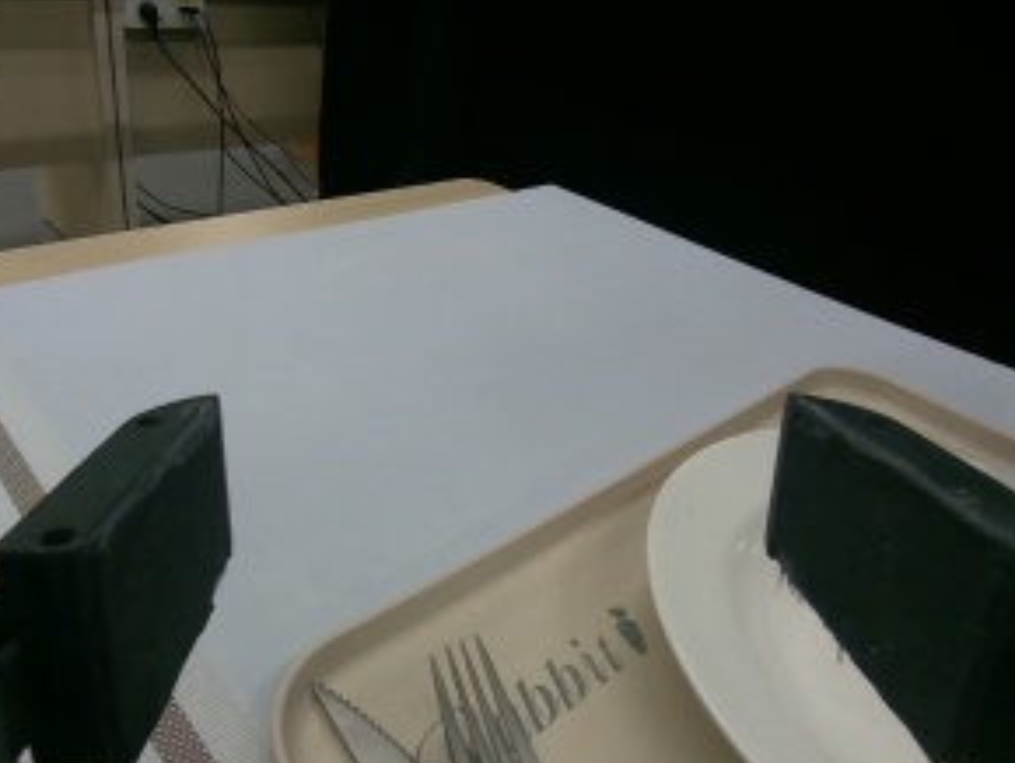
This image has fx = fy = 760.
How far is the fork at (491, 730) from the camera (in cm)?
22.7
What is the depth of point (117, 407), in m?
0.34
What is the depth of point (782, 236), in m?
0.99
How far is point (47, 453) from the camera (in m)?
0.31
